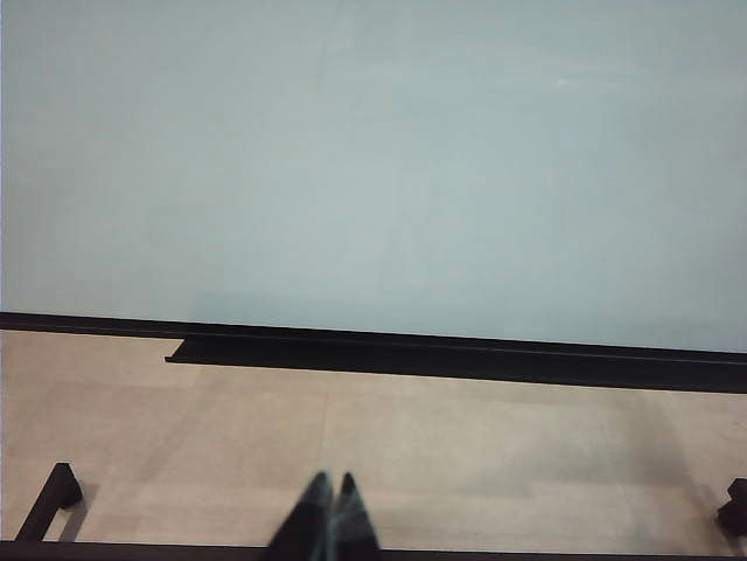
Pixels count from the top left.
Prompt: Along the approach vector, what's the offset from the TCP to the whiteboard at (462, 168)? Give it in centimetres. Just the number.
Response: 42.8

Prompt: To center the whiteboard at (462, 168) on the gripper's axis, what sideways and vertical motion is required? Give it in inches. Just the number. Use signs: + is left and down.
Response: -3.2, 2.8

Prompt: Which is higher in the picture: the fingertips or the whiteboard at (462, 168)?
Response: the whiteboard at (462, 168)

